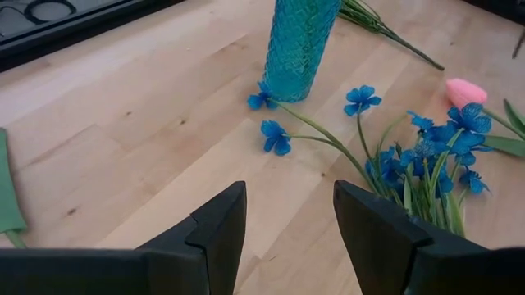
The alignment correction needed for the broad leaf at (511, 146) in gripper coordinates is 25.5 centimeters right and 3.7 centimeters down.
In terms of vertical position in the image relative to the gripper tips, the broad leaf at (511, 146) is further up.
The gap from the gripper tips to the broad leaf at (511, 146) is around 31.0 centimeters.
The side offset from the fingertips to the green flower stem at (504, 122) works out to 26.5 centimeters right.
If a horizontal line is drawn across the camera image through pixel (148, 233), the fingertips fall above it.
